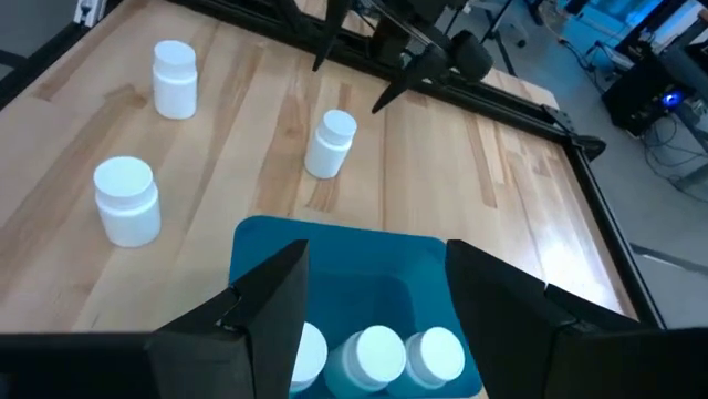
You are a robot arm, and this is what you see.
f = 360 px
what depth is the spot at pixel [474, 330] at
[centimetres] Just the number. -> 8.9
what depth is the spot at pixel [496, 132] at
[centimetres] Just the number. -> 59.0
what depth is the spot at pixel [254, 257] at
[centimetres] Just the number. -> 29.6
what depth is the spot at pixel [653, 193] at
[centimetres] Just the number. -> 257.2
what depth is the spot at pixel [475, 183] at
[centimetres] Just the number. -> 49.3
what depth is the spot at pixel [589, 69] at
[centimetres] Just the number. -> 365.7
